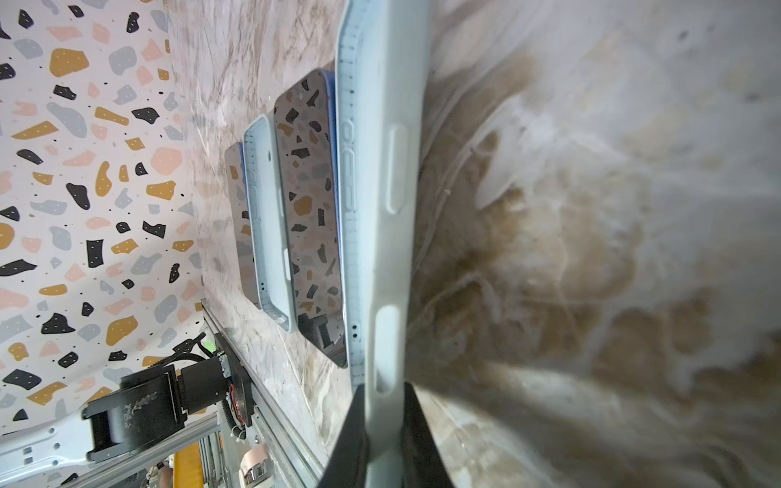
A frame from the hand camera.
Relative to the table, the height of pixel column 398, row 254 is 35 mm.
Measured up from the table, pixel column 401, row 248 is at 35 mm.
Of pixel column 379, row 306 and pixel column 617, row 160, pixel column 379, row 306 is higher.
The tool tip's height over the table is 26 mm.
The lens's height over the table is 80 mm.
